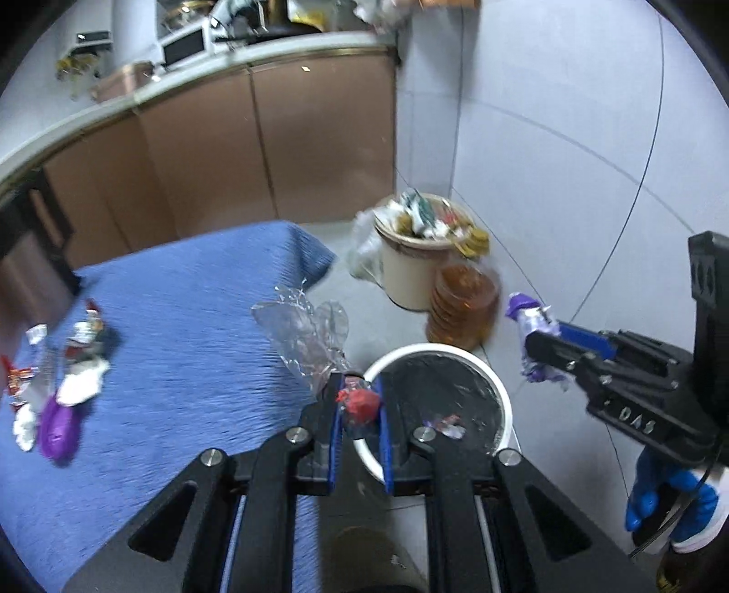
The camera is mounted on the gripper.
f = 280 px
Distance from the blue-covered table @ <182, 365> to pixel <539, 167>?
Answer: About 60.7 centimeters apart.
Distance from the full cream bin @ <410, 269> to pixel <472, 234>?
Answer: About 21.7 centimeters apart.
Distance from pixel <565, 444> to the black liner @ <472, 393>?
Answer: About 23.9 centimeters apart.
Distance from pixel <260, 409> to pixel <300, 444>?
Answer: About 12.6 centimeters apart.
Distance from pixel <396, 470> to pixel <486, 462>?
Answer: About 2.8 centimeters apart.
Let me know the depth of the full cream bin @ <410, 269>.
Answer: I'd estimate 71.8 centimeters.
